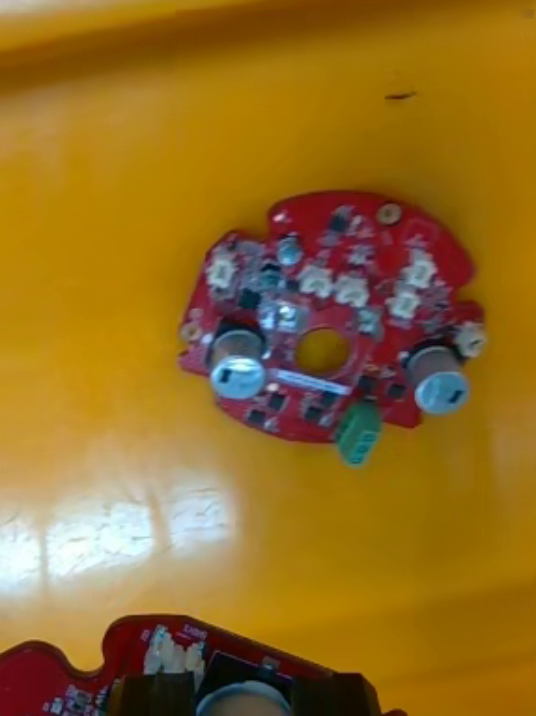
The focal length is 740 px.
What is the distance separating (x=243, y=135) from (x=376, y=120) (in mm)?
39

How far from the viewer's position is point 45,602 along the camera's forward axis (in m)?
0.28

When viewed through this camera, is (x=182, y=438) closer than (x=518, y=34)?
No

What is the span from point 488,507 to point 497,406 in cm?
4.5

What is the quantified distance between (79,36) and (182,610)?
21.9 cm

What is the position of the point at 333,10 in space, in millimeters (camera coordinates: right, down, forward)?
(18, -94, 197)

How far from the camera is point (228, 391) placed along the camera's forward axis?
0.724 ft

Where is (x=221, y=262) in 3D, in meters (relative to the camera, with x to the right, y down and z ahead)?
(-0.013, -0.027, 0.210)

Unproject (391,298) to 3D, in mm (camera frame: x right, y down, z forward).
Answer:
(37, -18, 221)

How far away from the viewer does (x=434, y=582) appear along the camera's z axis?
29.7 cm

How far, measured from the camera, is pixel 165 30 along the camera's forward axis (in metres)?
0.19

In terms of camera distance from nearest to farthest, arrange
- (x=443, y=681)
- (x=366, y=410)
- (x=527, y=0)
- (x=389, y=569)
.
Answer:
(x=527, y=0)
(x=366, y=410)
(x=389, y=569)
(x=443, y=681)

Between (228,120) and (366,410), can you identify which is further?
(366,410)

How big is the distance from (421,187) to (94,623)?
0.668 ft

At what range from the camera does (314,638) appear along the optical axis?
0.30 m

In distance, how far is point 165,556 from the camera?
0.28 metres

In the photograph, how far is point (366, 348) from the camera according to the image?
23.3 centimetres

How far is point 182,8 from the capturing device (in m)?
0.14

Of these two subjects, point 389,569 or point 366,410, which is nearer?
point 366,410

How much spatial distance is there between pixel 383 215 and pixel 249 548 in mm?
138

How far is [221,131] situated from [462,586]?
20.3 centimetres

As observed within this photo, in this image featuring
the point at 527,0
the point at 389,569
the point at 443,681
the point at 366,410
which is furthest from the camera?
the point at 443,681

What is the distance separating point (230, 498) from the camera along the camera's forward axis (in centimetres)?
26.6
